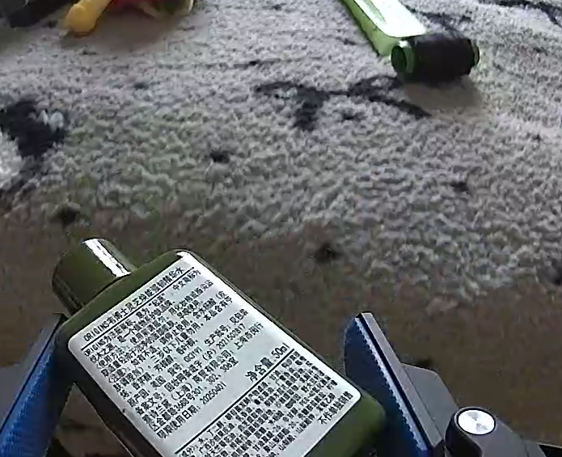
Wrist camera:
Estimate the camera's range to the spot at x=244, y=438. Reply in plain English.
Estimated at 8.2 cm.

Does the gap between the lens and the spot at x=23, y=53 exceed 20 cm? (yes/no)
Yes

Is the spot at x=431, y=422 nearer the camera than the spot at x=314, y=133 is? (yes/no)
Yes

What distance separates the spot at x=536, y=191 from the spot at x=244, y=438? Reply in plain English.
I'd say 19.0 cm.

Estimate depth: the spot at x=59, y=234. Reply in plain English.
Approximately 19.7 cm.

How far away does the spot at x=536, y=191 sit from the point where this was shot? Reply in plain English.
Close to 21.3 cm.

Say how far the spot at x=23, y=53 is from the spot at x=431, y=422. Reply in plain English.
approx 30.3 cm

